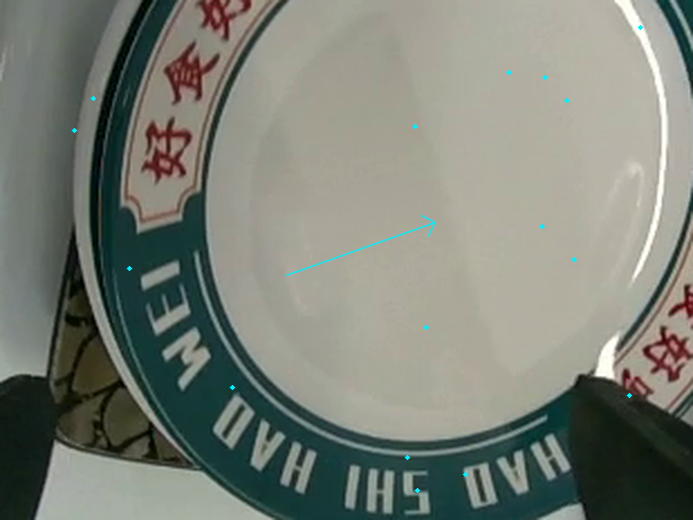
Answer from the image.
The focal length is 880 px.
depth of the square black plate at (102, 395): 22.6 centimeters
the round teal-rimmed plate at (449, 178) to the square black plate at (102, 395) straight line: 10.6 centimeters
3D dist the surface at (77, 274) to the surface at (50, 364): 2.5 centimeters
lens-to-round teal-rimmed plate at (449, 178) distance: 22.8 centimeters
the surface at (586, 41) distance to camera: 23.0 centimeters
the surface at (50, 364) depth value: 22.1 centimeters
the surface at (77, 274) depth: 21.8 centimeters
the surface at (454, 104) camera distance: 22.3 centimeters
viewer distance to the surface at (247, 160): 20.8 centimeters
